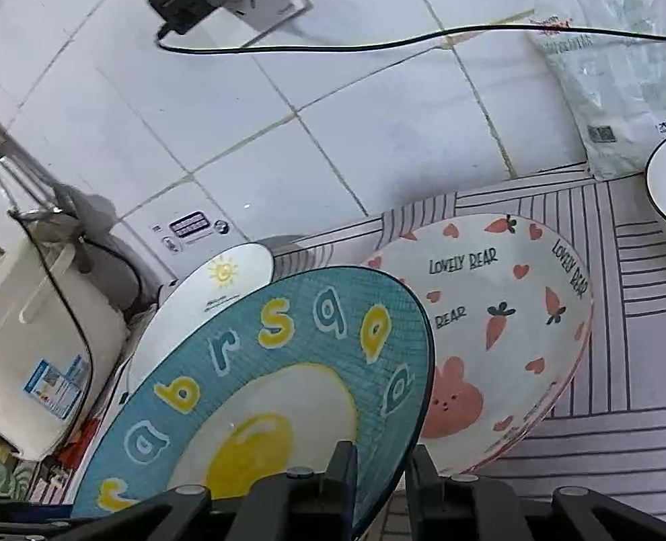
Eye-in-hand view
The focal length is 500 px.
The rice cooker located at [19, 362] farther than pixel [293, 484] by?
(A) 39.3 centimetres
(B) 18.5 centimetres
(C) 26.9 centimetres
(A) 39.3 centimetres
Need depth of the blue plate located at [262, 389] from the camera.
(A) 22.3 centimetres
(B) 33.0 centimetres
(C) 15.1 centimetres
(A) 22.3 centimetres
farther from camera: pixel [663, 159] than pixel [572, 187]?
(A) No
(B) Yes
(A) No
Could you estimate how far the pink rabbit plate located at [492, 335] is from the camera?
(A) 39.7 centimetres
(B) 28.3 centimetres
(B) 28.3 centimetres
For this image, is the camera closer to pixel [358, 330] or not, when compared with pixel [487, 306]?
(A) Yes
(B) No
(A) Yes
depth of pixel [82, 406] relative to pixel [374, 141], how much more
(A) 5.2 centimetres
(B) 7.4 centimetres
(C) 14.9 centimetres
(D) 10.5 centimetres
(D) 10.5 centimetres
